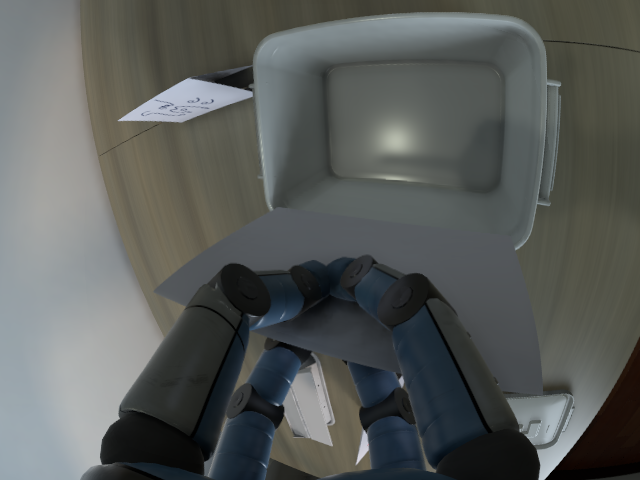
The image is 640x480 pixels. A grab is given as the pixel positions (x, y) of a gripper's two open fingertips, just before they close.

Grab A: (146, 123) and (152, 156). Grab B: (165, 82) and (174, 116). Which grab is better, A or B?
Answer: B

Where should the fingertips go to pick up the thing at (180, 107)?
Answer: [[148, 92], [155, 126]]

